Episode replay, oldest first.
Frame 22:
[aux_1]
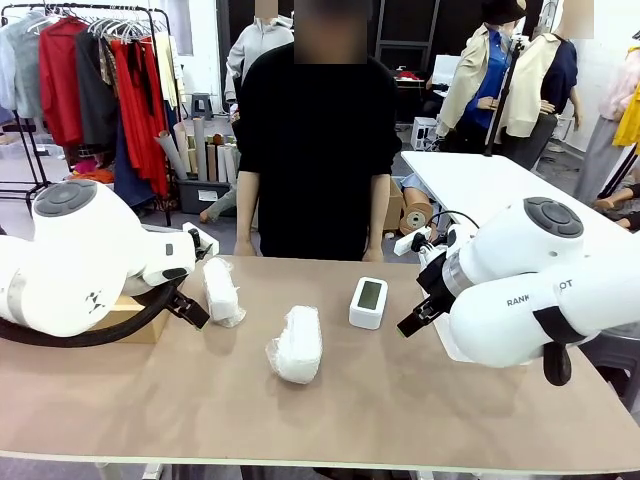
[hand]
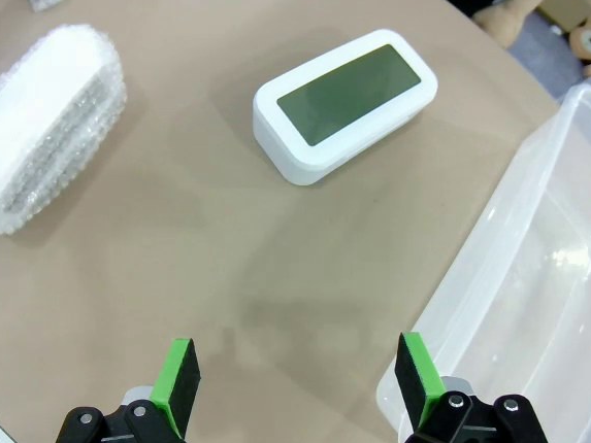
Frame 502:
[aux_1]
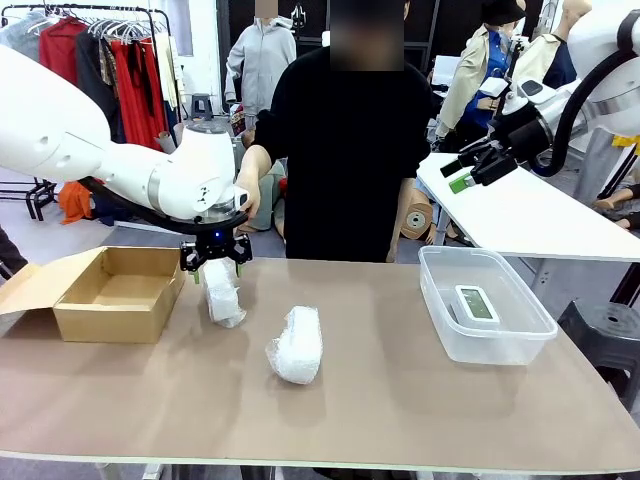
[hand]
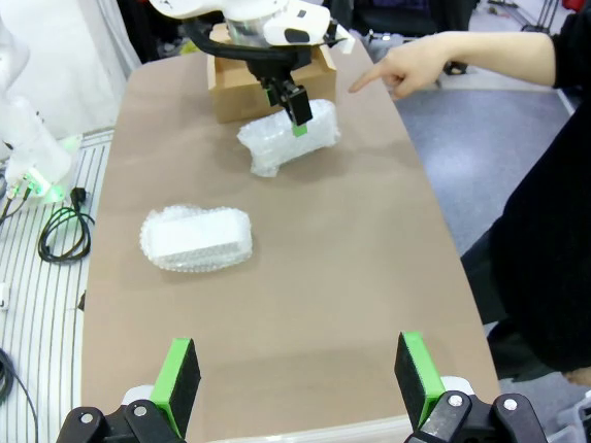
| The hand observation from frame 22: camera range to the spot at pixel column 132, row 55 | 278 mm |
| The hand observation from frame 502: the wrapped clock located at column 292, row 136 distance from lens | 611 mm |
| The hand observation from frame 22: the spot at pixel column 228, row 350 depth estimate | 249 mm |
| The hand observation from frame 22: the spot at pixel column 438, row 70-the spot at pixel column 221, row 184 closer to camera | the spot at pixel column 221, row 184 |
